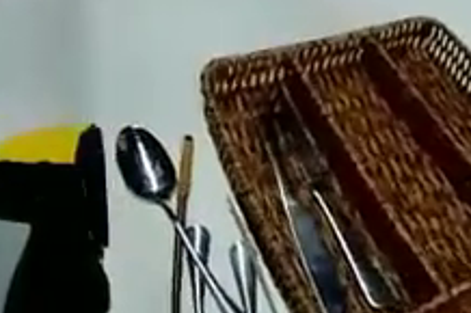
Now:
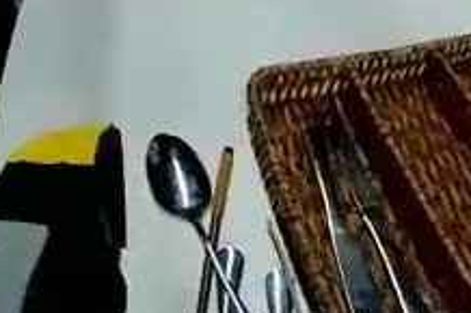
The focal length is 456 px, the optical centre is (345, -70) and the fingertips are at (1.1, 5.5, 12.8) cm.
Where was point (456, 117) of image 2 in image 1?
[394, 97]
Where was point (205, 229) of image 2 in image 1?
[173, 209]
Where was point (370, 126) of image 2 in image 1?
[313, 107]
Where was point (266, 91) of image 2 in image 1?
[218, 82]
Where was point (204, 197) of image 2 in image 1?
[170, 181]
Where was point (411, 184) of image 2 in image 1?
[351, 157]
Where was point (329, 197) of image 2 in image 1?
[281, 174]
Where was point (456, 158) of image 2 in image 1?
[396, 135]
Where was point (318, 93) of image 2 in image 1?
[266, 82]
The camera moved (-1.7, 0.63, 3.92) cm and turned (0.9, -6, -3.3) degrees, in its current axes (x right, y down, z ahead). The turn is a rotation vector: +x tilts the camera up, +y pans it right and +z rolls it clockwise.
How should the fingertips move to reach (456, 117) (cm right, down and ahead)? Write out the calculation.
Same point in image 1: (394, 97)
Lens distortion: too large to triangulate
Estimated depth ≈ 35.7 cm
Right of the camera ≈ 9.5 cm
Down from the camera ≈ 16.0 cm
Offset = (right, down, depth) - fingertips = (9.5, 16.0, 35.7) - (1.1, 5.5, 12.8) = (8.4, 10.5, 22.9) cm
Between the fingers? no
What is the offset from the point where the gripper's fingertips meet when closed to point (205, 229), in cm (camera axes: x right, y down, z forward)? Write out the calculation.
Same point in image 1: (173, 209)
Lens distortion: too large to triangulate
Estimated depth ≈ 25.2 cm
Right of the camera ≈ -9.6 cm
Down from the camera ≈ 20.5 cm
Offset = (right, down, depth) - fingertips = (-9.6, 20.5, 25.2) - (1.1, 5.5, 12.8) = (-10.7, 15.0, 12.4) cm
Between the fingers? no
